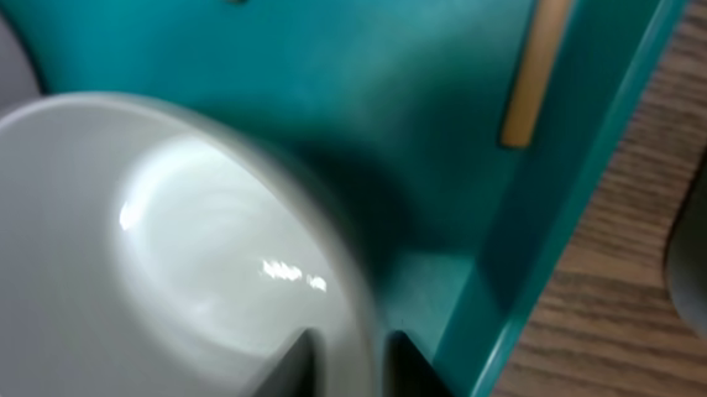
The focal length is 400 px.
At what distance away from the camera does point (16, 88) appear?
0.126m

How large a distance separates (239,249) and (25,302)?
0.061 meters

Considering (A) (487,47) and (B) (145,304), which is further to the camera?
(B) (145,304)

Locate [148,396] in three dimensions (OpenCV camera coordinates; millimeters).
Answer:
(-69, 67, 133)

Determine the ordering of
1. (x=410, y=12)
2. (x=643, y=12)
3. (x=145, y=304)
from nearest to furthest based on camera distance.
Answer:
1. (x=643, y=12)
2. (x=410, y=12)
3. (x=145, y=304)

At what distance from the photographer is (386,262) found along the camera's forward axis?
0.124m

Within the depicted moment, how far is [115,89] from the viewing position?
13.2cm

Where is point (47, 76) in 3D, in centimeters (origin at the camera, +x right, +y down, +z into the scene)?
(-10.5, -4.2, 13.7)

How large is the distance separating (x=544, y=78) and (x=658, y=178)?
4.0 cm

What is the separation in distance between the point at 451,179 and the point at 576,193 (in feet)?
0.103

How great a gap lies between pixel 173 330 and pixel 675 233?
160 millimetres

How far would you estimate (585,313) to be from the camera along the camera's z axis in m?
0.115

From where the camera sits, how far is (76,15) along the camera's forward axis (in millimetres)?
128

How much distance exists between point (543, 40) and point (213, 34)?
9.0 centimetres

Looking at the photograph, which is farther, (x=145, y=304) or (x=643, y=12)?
(x=145, y=304)

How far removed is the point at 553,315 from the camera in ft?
0.387

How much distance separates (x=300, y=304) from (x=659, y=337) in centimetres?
10.5

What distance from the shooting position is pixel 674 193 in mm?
102

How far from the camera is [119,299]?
0.136m

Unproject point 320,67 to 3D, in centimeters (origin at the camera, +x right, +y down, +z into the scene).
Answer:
(-0.9, -3.7, 11.3)

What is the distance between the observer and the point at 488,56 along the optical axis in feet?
0.336

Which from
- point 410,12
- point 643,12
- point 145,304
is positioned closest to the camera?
point 643,12
